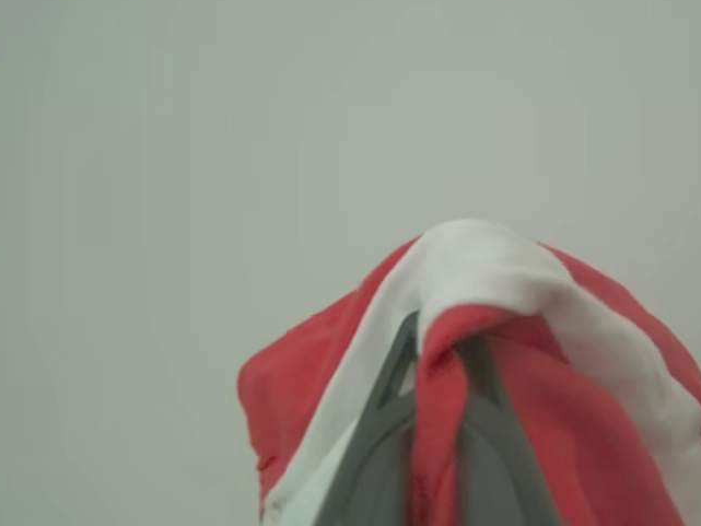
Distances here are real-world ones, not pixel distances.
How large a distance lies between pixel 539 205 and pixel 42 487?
1.553 ft

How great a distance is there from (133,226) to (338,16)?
0.728ft

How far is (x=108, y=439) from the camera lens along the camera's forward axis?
45.4 centimetres

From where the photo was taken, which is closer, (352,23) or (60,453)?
(352,23)

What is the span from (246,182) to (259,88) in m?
0.070

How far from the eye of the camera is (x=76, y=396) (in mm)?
456

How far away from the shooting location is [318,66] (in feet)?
1.362

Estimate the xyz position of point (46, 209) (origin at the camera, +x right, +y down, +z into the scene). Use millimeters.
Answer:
(-226, -39, 437)

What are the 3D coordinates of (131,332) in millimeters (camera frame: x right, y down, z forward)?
(-173, 58, 451)

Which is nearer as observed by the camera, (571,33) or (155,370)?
(571,33)

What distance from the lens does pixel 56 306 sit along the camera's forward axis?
0.456m

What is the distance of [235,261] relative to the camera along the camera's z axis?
440 mm

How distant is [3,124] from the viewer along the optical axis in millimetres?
436

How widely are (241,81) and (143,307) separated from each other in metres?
0.193

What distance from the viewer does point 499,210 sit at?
415 mm

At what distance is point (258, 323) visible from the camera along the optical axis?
0.441 m

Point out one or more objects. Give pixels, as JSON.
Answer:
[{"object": "garment", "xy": [624, 465]}]
